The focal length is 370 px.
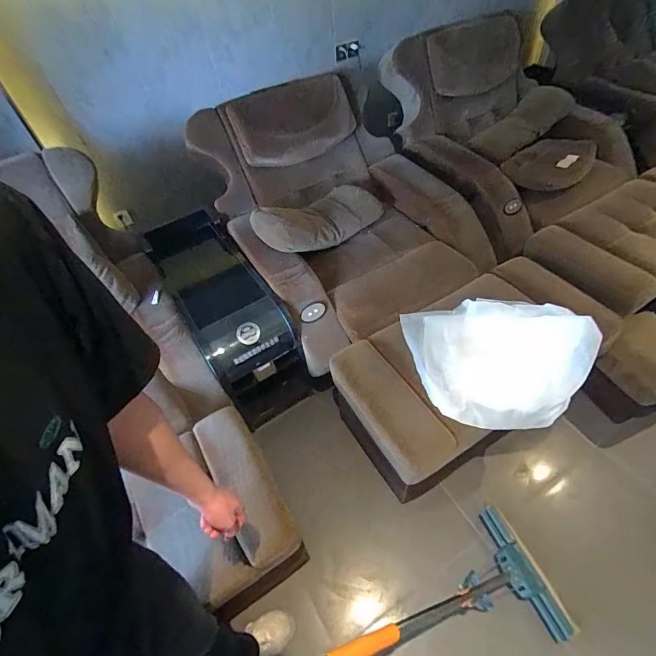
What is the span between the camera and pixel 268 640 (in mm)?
1090

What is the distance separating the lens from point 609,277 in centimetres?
142.6

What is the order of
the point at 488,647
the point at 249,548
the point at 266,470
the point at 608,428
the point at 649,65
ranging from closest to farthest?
the point at 249,548
the point at 266,470
the point at 488,647
the point at 608,428
the point at 649,65

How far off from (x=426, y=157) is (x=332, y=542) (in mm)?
1759

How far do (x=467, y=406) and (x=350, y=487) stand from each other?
627 millimetres

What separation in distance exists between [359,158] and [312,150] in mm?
240

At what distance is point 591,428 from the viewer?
1.450 m

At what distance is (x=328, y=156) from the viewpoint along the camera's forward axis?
1.690 meters

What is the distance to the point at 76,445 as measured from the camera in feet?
0.977

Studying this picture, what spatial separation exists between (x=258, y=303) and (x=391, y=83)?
4.545 feet

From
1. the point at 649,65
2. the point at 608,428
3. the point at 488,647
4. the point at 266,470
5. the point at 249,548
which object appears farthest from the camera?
the point at 649,65

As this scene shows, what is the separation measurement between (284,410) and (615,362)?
1.272 meters

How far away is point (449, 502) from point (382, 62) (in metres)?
1.982

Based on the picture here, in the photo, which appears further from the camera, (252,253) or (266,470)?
(252,253)

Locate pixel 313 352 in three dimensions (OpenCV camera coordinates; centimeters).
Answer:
(-5.3, 8.8, 134.8)

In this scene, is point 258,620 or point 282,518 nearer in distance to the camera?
point 282,518

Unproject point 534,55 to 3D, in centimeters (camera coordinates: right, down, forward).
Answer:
(121.3, -160.2, 219.4)

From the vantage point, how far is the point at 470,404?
1.099 m

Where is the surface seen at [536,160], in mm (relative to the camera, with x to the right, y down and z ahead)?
(955, -768, 1711)

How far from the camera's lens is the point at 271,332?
129.2cm

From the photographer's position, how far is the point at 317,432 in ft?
5.203

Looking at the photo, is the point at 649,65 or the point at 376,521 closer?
the point at 376,521

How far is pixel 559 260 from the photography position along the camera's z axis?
1.481 meters
